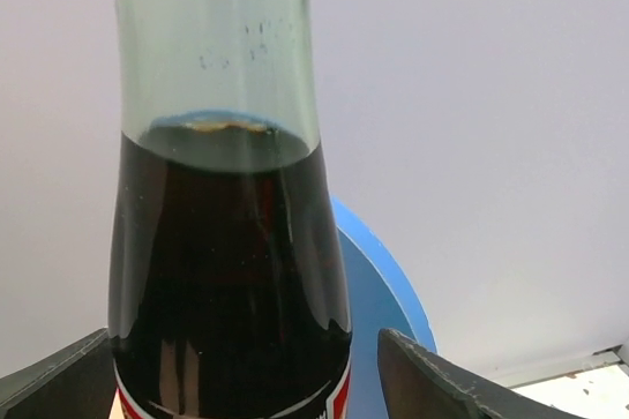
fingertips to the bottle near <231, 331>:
5.4 centimetres
